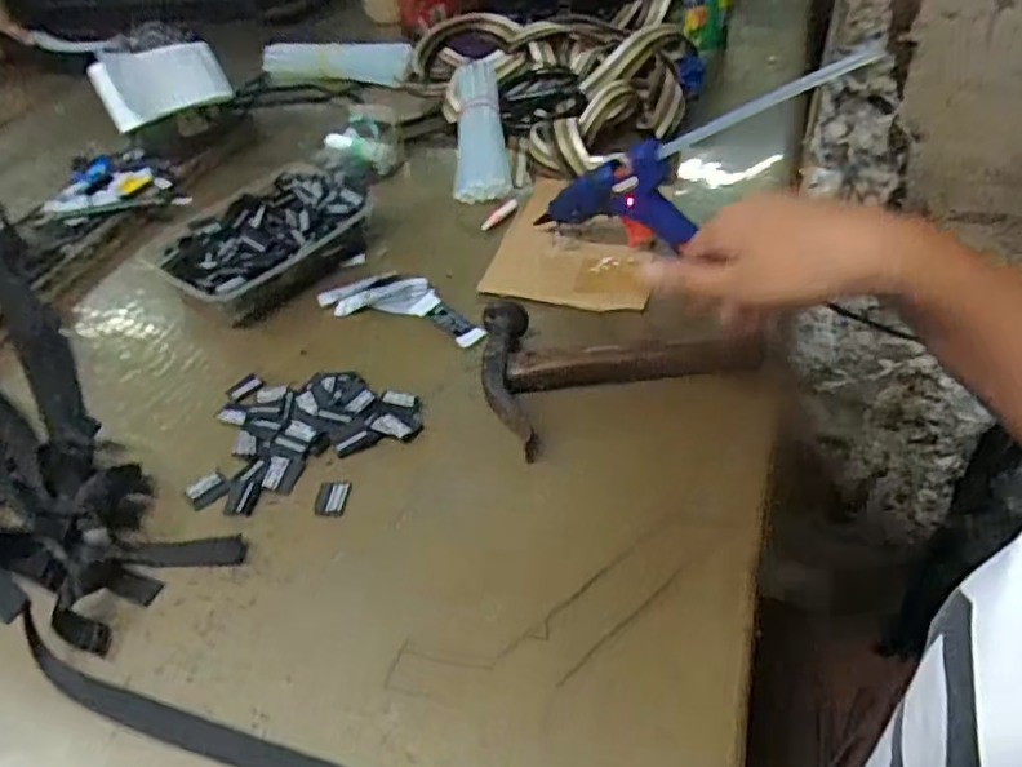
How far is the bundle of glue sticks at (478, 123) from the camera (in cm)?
71.7
